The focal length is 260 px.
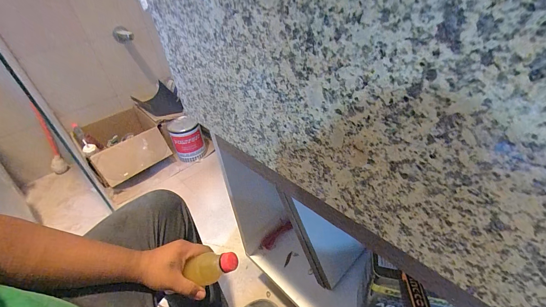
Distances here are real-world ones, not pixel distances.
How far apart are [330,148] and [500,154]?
120 millimetres

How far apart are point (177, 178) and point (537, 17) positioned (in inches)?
57.83

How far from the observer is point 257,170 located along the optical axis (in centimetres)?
64.8

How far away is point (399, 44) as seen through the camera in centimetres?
15.0

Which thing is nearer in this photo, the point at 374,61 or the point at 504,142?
the point at 504,142

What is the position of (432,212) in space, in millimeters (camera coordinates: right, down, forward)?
(117, 43, 189)

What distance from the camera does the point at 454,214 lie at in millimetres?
177

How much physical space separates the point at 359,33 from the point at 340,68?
27mm

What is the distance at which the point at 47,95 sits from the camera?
1.596m

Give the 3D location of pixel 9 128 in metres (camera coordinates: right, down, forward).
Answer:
(-1.317, -0.124, 1.295)

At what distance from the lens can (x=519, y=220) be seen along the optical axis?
0.487 feet

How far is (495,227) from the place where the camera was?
0.160 metres

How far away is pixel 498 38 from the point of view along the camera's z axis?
0.117m

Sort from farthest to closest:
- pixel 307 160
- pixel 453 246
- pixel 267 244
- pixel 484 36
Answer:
pixel 267 244
pixel 307 160
pixel 453 246
pixel 484 36

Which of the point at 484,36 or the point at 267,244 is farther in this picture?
the point at 267,244

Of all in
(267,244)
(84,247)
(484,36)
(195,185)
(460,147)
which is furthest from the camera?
(195,185)

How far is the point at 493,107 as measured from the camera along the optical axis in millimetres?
131

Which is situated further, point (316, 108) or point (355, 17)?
point (316, 108)

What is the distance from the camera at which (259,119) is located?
0.303m

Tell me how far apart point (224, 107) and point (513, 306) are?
33.4 cm

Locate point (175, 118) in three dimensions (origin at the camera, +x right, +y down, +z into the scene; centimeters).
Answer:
(-55.9, -20.1, 148.4)

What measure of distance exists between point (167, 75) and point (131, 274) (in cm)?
137.3

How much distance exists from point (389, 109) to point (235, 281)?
2.930 ft
